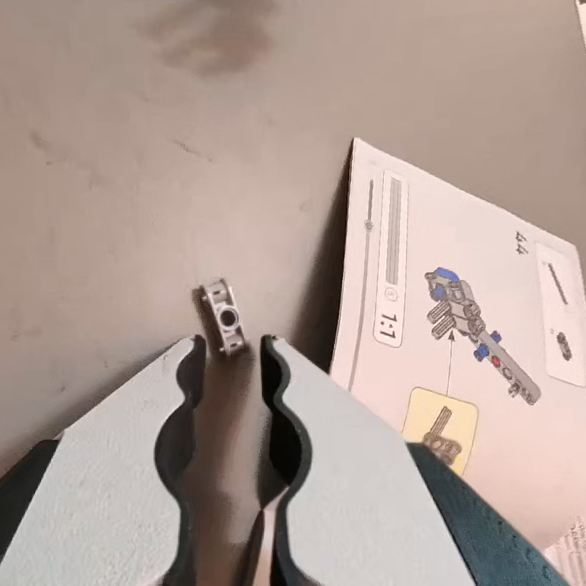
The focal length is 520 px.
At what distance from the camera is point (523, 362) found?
0.591 feet

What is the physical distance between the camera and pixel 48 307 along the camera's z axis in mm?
137

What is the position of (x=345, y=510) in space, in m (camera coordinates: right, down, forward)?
(0.008, 0.034, 0.076)

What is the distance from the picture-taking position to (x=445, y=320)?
17.1 cm

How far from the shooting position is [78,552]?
64 millimetres

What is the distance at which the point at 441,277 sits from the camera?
0.178 m

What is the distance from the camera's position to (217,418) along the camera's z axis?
152 millimetres

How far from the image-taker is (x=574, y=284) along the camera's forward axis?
0.697 feet

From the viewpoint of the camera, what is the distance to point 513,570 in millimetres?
69

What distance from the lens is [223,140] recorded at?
167 mm
